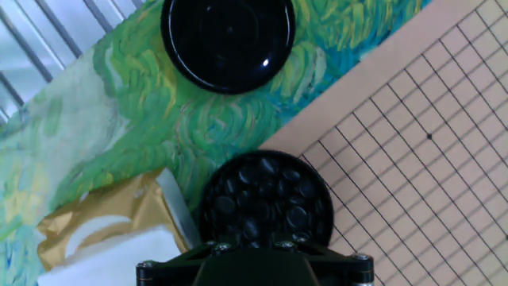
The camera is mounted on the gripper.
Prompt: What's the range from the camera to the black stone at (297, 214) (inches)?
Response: Looks like 13.5 inches.

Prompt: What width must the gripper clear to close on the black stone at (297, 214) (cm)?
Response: About 1.9 centimeters across.

